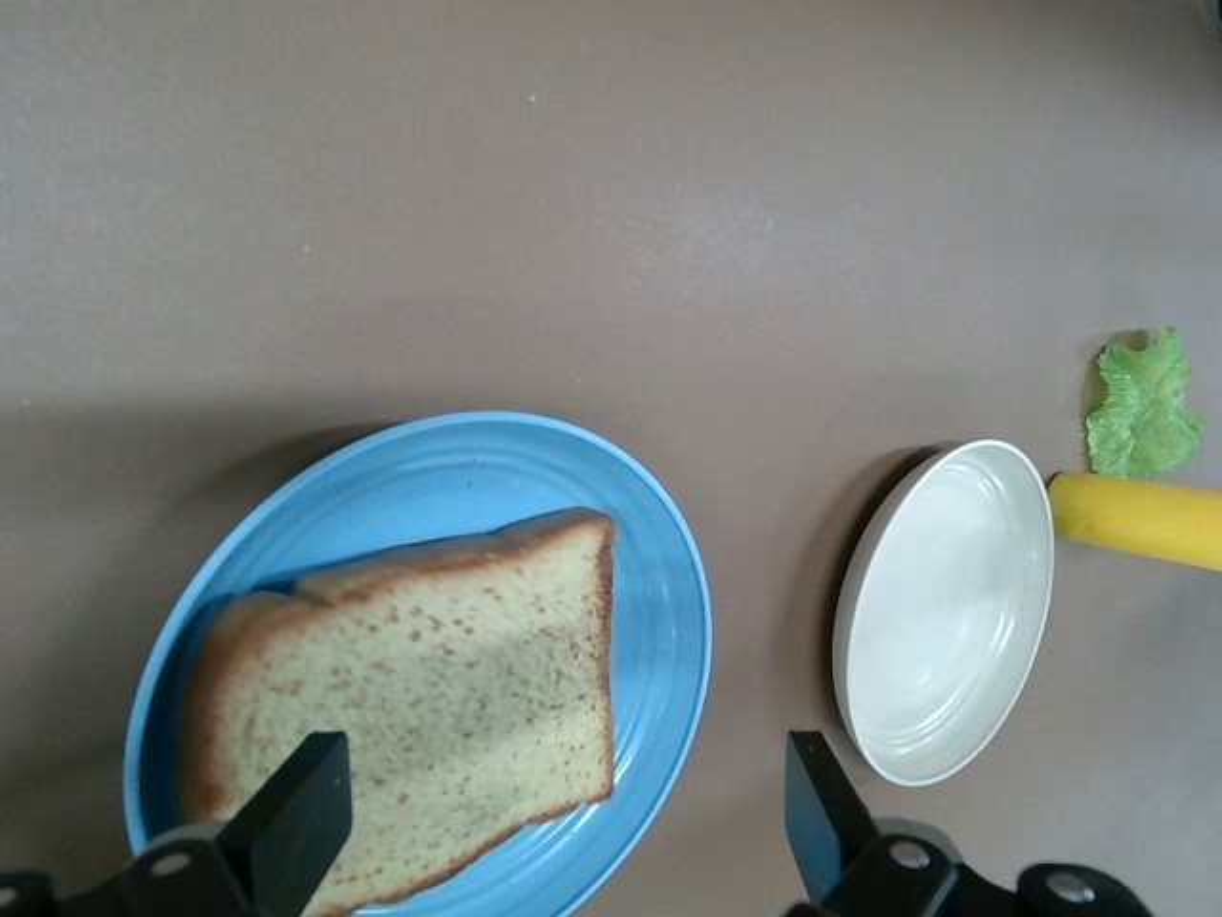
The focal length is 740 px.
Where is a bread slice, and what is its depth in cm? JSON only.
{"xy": [455, 654], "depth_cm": 23.4}
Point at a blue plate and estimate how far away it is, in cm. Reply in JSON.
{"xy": [455, 472], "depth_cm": 24.8}
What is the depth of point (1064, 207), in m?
0.47
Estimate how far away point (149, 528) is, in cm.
20.8
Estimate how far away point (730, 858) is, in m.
0.37
